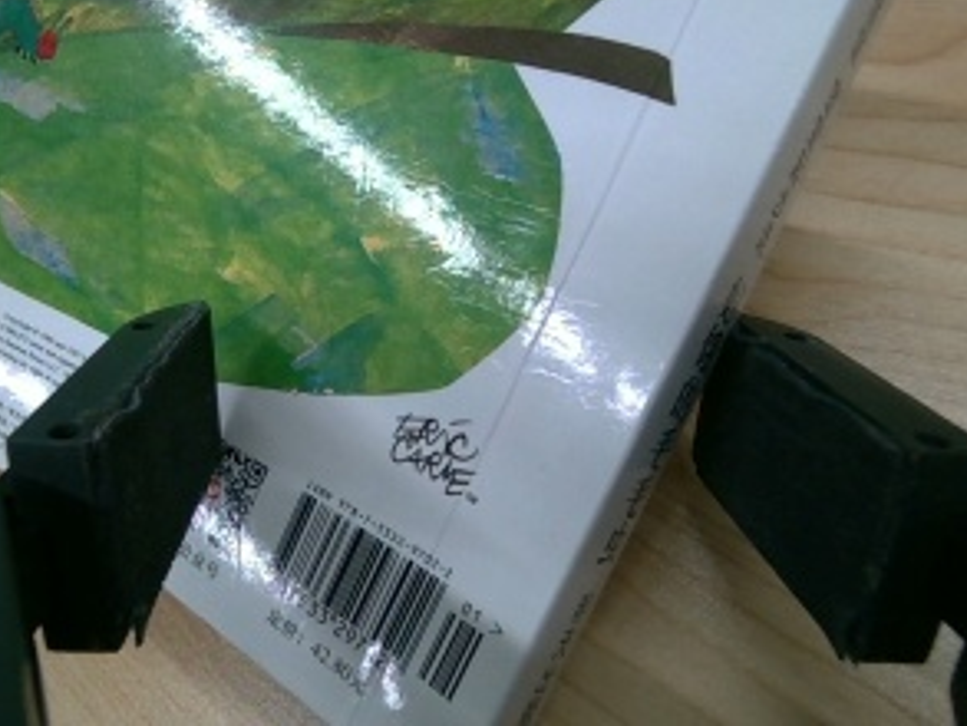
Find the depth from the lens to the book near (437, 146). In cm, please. 8.5 centimetres.
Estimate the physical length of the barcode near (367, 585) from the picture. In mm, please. 20 millimetres.
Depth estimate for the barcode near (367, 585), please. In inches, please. 3.3 inches.
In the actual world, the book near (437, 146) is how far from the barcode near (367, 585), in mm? 52 millimetres.
